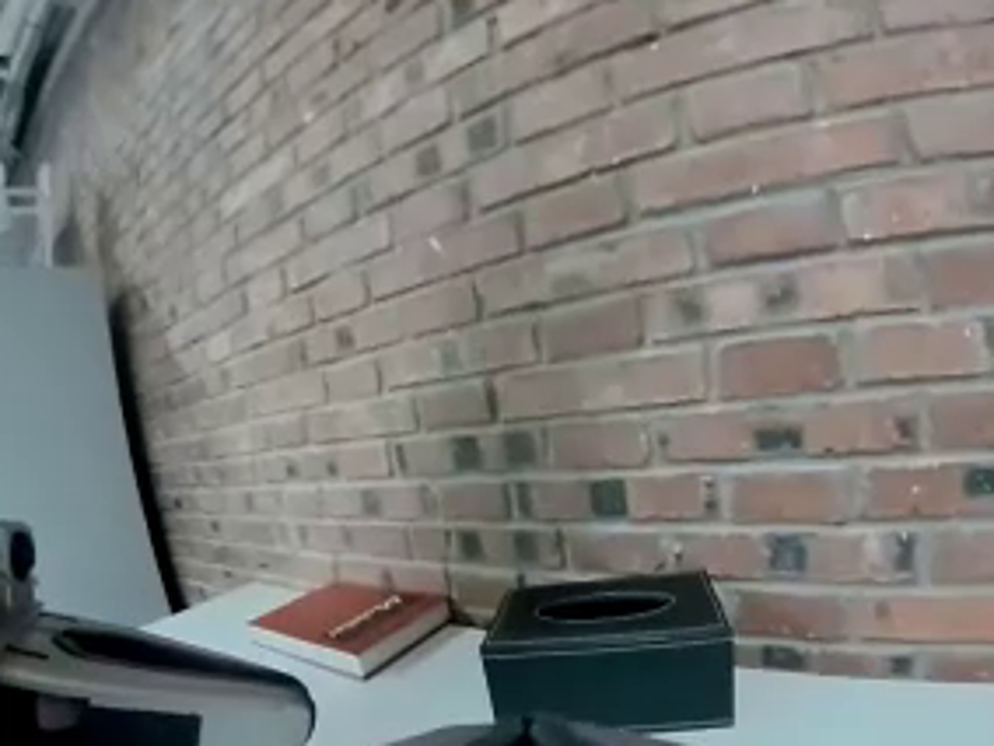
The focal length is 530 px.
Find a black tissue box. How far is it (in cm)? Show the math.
Location: (603, 649)
Opposite edges: (485, 668), (729, 647)
Span in the image = √((729 − 485)² + (668 − 647)²) = 245 px
Real span ≈ 19.3 cm
Depth = focal length × real span / span in the image = 530 × 19.3 / 245 = 41.8 cm
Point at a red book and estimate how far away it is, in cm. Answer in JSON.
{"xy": [355, 632], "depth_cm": 60.6}
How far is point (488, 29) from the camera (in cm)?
48.9
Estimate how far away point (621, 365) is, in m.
0.502
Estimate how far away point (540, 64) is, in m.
0.472
